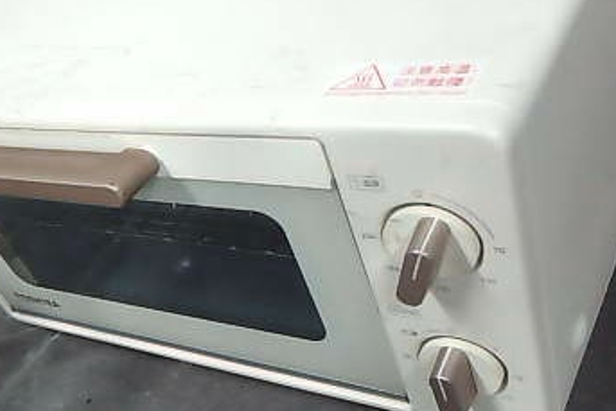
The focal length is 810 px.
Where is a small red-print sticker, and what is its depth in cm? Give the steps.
Position in the image: (419, 76)
Opposite edges: (345, 78), (475, 78)
Size in the image = 475 - 345 = 130 px
True size ≈ 4.6 cm
Distance from the camera = focal length * true size / size in the image = 810 * 4.6 / 130 = 28.7 cm
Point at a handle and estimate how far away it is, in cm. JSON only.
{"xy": [20, 173], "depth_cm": 36.0}
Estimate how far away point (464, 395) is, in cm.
33.6
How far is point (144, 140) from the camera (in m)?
0.33
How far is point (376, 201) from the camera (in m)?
0.29
